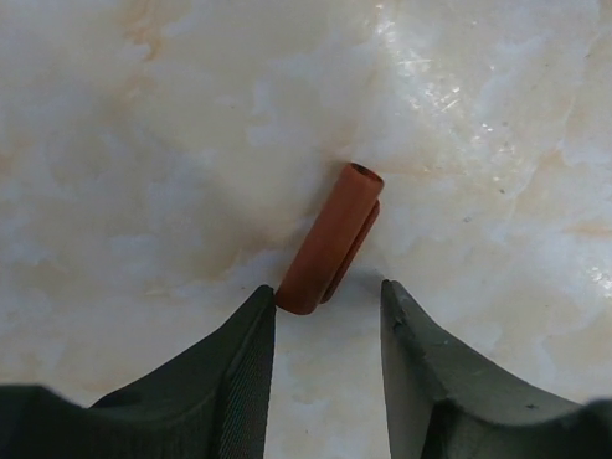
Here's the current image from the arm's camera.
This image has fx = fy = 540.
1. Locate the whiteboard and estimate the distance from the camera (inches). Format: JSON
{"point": null, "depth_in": null}
2. What is the depth value of the red-brown marker cap in inches? Format: JSON
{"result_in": 5.6}
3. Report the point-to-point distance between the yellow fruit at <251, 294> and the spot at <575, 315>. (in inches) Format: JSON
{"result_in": null}
4. So how far is the spot at <554, 178> from the spot at <405, 61> in inches? Format: JSON
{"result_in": 2.0}
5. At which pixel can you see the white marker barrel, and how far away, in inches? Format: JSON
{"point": null, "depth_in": null}
6. between the spot at <533, 53> and the spot at <301, 397> which is further from camera
Format: JSON
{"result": "spot at <301, 397>"}
